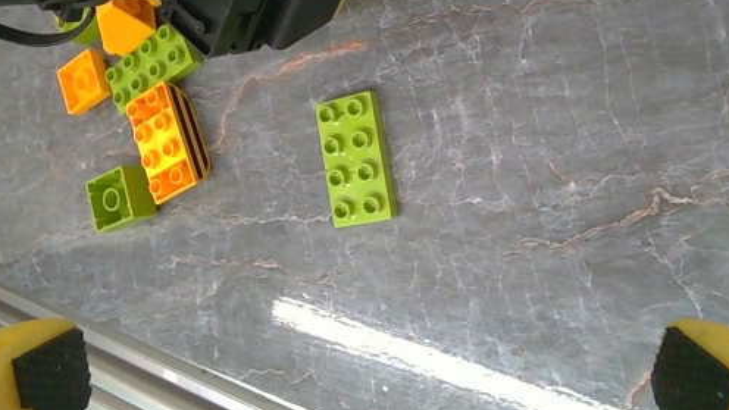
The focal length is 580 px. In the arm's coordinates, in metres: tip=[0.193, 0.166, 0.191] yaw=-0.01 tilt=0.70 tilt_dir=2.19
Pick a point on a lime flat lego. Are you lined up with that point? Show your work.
Lime flat lego: pixel (357, 157)
Going straight down, the gripper lands at: (548, 241)
Offset right in the image ~ -0.088 m
Offset up in the image ~ 0.038 m
Image right, in the arm's axes = (cos(yaw), sin(yaw)) = (cos(-0.01), sin(-0.01)) = (1.000, -0.010)
Image up, in the arm's axes = (-sin(yaw), cos(yaw)) = (0.010, 1.000)
Move = offset right * image right + offset up * image up = -0.088 * (1.000, -0.010) + 0.038 * (0.010, 1.000) = (-0.088, 0.039) m
New position = tip + move = (0.193, 0.166) + (-0.088, 0.039) = (0.105, 0.205) m
Distance to move = sqrt((-0.088)**2 + 0.039**2) = 0.096 m
Lined up (within 0.02 m)? 0.096 >= 0.02, so no
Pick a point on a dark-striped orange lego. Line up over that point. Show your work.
Dark-striped orange lego: pixel (163, 141)
Going straight down, the gripper lands at: (548, 241)
Offset right in the image ~ -0.204 m
Offset up in the image ~ 0.049 m
Image right, in the arm's axes = (cos(yaw), sin(yaw)) = (cos(-0.01), sin(-0.01)) = (1.000, -0.010)
Image up, in the arm's axes = (-sin(yaw), cos(yaw)) = (0.010, 1.000)
Move = offset right * image right + offset up * image up = -0.204 * (1.000, -0.010) + 0.049 * (0.010, 1.000) = (-0.204, 0.051) m
New position = tip + move = (0.193, 0.166) + (-0.204, 0.051) = (-0.011, 0.217) m
Distance to move = sqrt((-0.204)**2 + 0.051**2) = 0.210 m
Lined up before the move (within 0.02 m)? 0.210 >= 0.02, so no
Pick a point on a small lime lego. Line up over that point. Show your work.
Small lime lego: pixel (119, 196)
Going straight down, the gripper lands at: (548, 241)
Offset right in the image ~ -0.235 m
Offset up in the image ~ 0.018 m
Image right, in the arm's axes = (cos(yaw), sin(yaw)) = (cos(-0.01), sin(-0.01)) = (1.000, -0.010)
Image up, in the arm's axes = (-sin(yaw), cos(yaw)) = (0.010, 1.000)
Move = offset right * image right + offset up * image up = -0.235 * (1.000, -0.010) + 0.018 * (0.010, 1.000) = (-0.235, 0.020) m
New position = tip + move = (0.193, 0.166) + (-0.235, 0.020) = (-0.042, 0.186) m
Distance to move = sqrt((-0.235)**2 + 0.020**2) = 0.236 m
Lined up before the move (within 0.02 m)? 0.236 >= 0.02, so no
